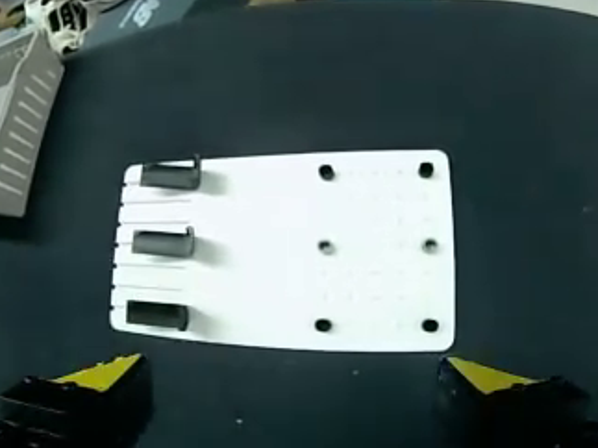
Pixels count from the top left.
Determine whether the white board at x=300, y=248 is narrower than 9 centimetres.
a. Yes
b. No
b
